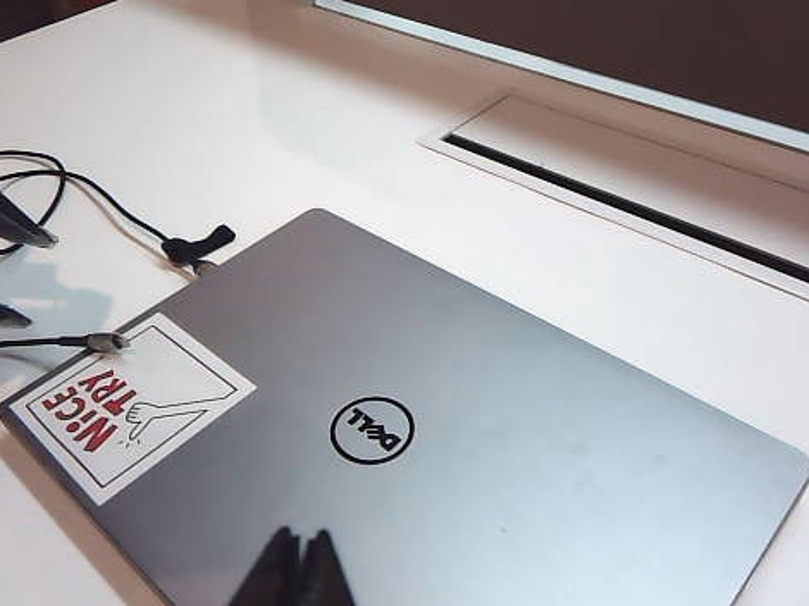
- How far must I translate sideways so my jaws align with the red-lettered sticker at (131, 400)?
(a) 0.122 m to the left
(b) 0.122 m to the right
- a
- After going 0.5 m forward, am I still short of the red-lettered sticker at (131, 400)?
(a) No
(b) Yes
- a
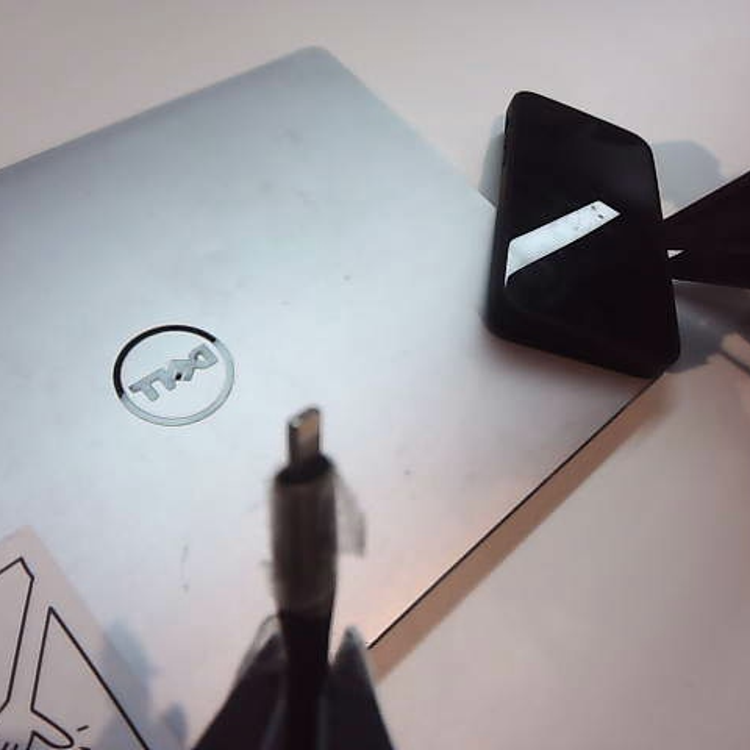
- How far must I translate sideways so my jaws align with the plug at (308, 430) (m)?
- 0.017 m to the left
- After going 0.4 m forward, am I still short of the plug at (308, 430)?
(a) Yes
(b) No
- b
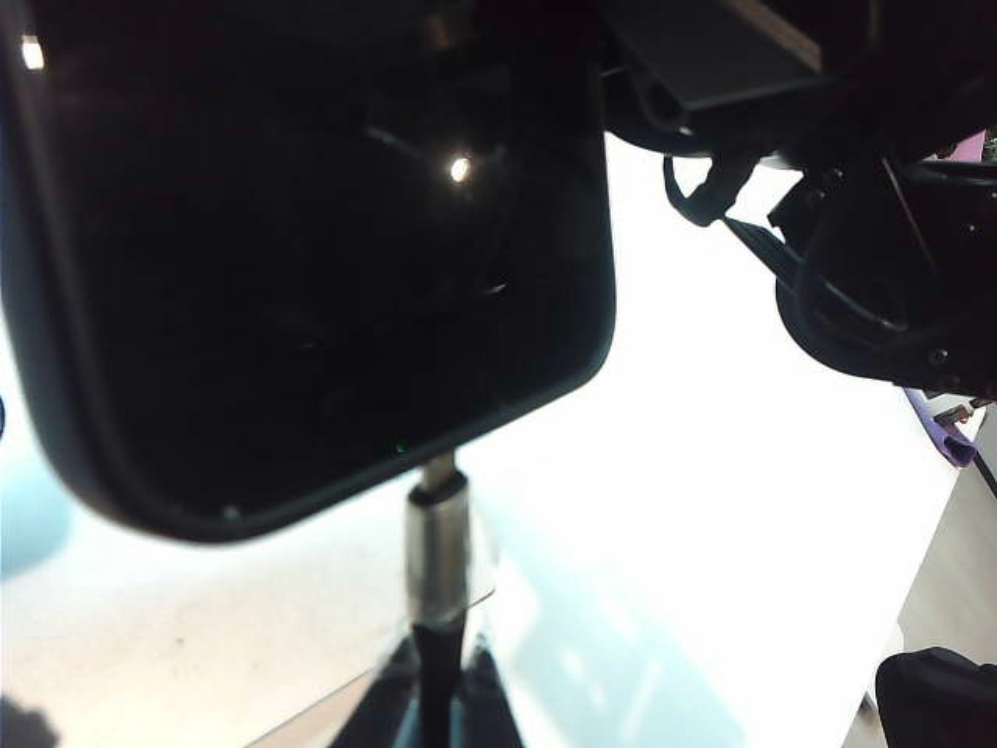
- How far must I translate sideways so my jaws align with the phone at (282, 234) (m)?
- 0.012 m to the left
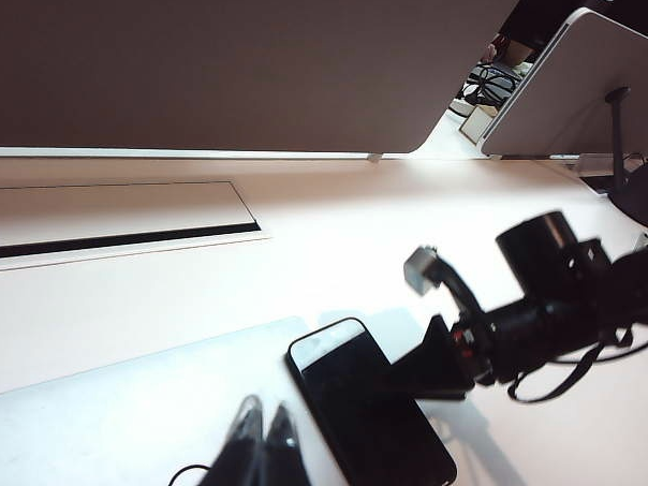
- How far must I translate sideways so my jaws align with the phone at (369, 411)?
(a) 0.056 m to the right
(b) 0.056 m to the left
- a
